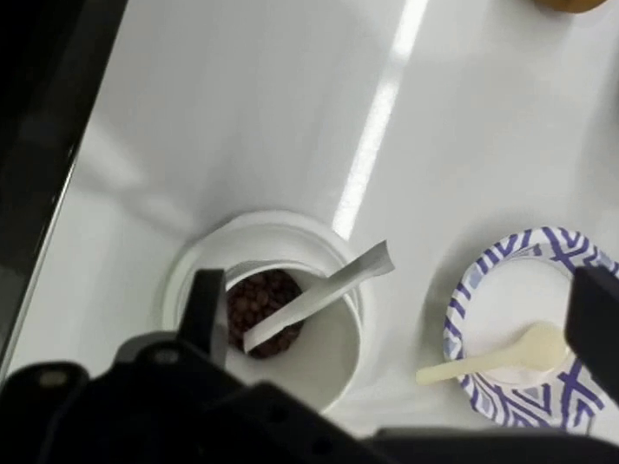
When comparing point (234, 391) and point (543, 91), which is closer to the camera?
point (234, 391)

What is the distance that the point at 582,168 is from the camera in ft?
1.629

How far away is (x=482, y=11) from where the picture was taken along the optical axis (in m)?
0.468

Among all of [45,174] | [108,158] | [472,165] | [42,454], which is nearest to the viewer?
[42,454]

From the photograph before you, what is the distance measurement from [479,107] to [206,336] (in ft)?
1.296

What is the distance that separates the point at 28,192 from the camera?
124.8 cm

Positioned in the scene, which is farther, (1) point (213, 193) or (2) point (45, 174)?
(2) point (45, 174)

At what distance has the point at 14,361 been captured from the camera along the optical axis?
16.83 inches

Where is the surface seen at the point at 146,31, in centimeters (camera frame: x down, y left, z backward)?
(-13.5, 11.0, -42.1)

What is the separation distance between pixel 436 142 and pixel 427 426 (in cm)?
21.4

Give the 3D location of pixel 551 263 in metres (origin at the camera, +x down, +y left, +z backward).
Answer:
(0.024, -0.184, -0.497)

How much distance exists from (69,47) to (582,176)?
105.7 cm

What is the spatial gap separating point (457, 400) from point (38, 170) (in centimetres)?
102.9

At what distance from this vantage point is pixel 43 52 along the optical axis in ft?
4.030

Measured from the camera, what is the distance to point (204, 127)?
1.430ft

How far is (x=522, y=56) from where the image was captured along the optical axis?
478mm

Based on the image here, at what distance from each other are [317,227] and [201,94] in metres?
0.123

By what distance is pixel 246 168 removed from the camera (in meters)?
0.444

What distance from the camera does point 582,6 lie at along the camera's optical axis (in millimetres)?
448

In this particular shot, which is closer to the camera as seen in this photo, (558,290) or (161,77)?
(161,77)

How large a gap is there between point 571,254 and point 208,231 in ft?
0.879

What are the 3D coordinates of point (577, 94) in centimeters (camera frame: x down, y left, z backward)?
(-10.4, -20.2, -49.0)

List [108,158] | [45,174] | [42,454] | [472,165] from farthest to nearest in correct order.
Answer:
1. [45,174]
2. [472,165]
3. [108,158]
4. [42,454]
